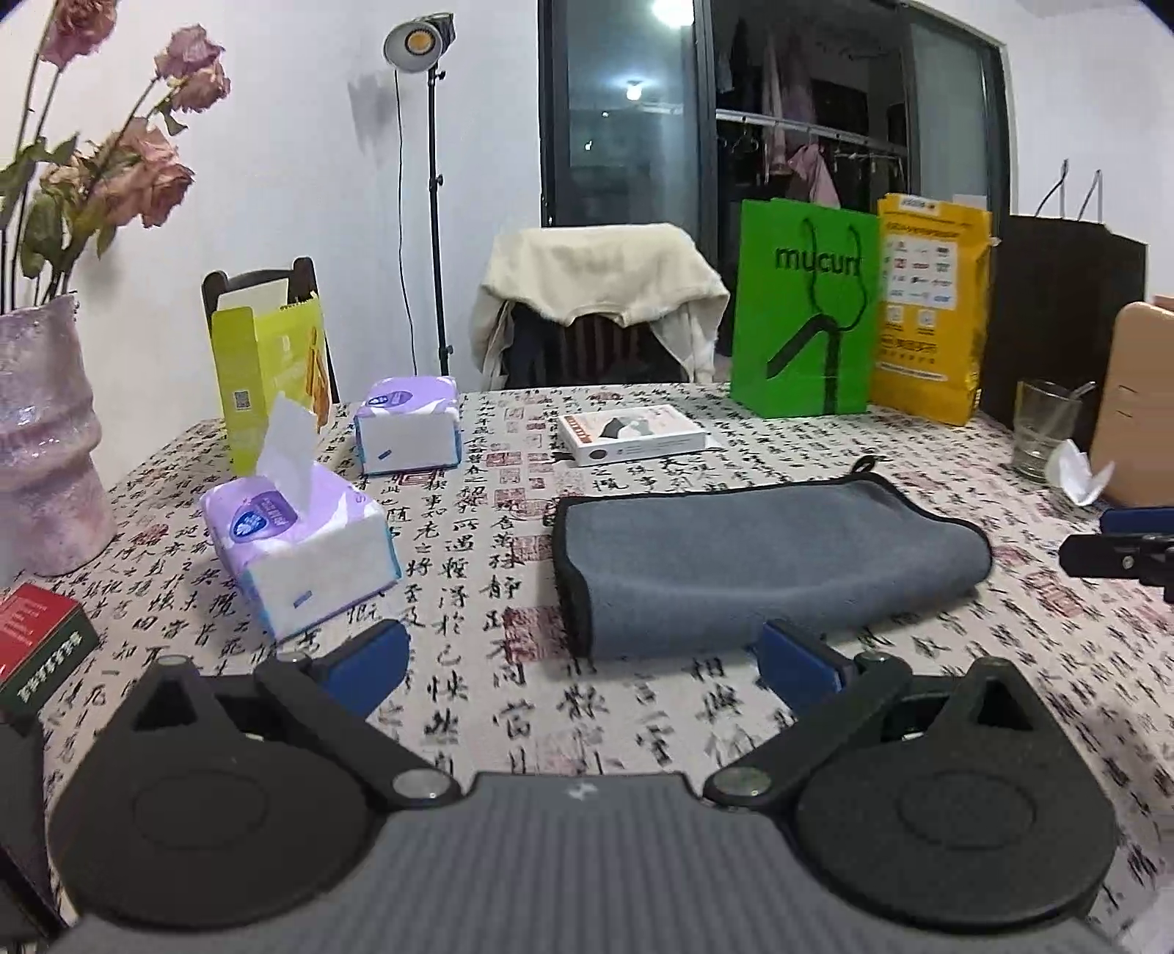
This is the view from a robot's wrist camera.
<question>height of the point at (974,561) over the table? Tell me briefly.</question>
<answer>It's 1.2 inches up.</answer>
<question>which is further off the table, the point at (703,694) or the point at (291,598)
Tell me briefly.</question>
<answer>It's the point at (291,598).</answer>
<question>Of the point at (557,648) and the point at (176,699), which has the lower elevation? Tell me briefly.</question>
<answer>It's the point at (557,648).</answer>
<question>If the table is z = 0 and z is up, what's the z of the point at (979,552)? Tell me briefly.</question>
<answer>It's 1.3 inches up.</answer>
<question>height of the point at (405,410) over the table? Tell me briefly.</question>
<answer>Its height is 2.5 inches.</answer>
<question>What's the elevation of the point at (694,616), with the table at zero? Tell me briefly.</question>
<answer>Its height is 1.0 inches.</answer>
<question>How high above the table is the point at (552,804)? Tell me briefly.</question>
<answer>Its height is 6.0 inches.</answer>
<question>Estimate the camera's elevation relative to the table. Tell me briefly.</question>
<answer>The camera is at 8.2 inches.</answer>
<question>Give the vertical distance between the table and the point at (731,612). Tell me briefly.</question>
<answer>It's 1.0 inches up.</answer>
